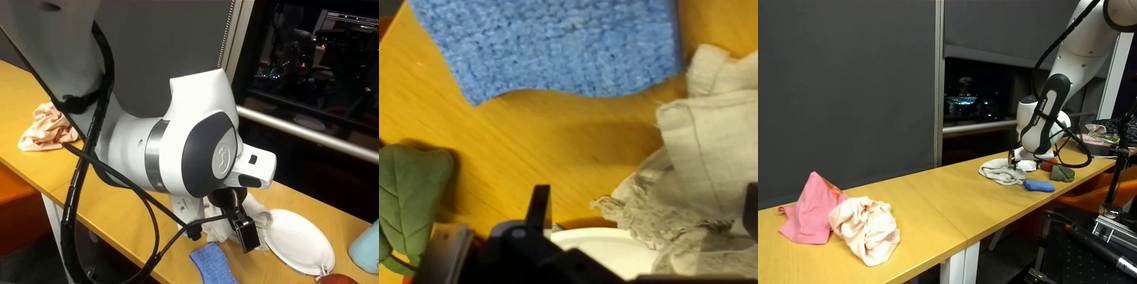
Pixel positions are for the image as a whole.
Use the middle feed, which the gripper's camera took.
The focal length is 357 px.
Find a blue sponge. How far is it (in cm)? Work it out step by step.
Position in the image: (562, 37)
Endpoints: (435, 44), (679, 44)
Apparent span = 679 - 435 = 244 px
True span: about 11.3 cm
Depth = focal length * true span / apparent span = 357 * 11.3 / 244 = 16.5 cm
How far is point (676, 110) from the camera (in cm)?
17.1
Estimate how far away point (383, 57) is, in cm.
20.8
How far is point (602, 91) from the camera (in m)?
0.171
